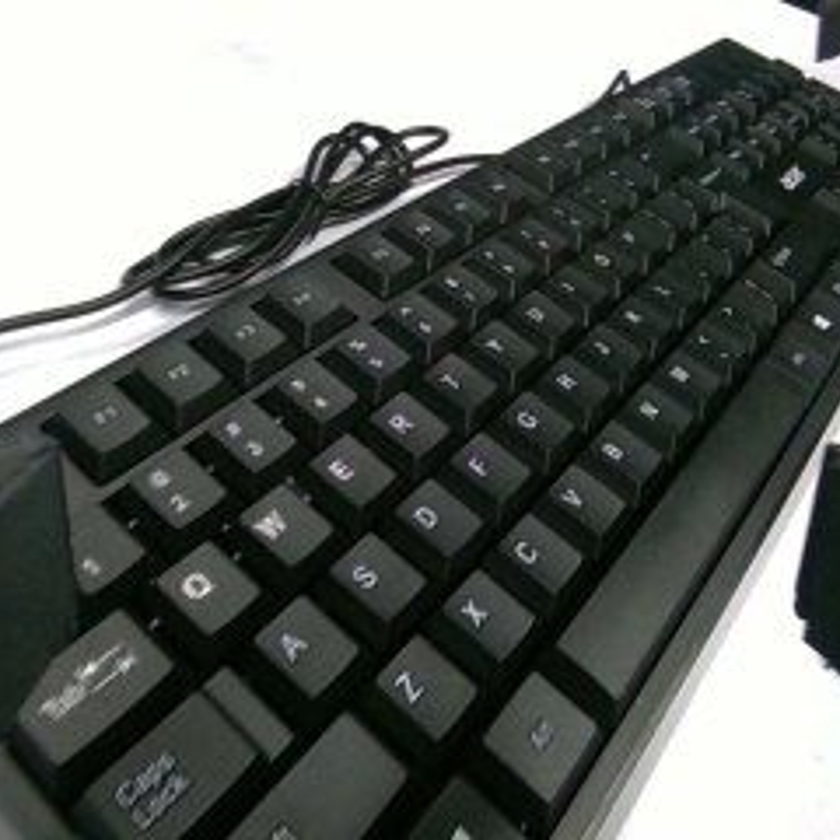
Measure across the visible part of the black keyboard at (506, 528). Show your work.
True size ~ 13.7 cm
Edges: (350, 241), (636, 766)
Size in the image = sqrt((636 - 350)**2 + (766 - 241)**2) = 598 px
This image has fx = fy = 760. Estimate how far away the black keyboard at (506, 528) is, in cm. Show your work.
Distance from the camera = focal length * true size / size in the image = 760 * 13.7 / 598 = 17.4 cm
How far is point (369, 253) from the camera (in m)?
0.199
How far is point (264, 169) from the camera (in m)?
0.257
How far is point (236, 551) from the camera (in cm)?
14.2
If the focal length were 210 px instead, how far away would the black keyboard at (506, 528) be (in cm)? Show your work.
Distance from the camera = focal length * true size / size in the image = 210 * 13.7 / 598 = 4.8 cm
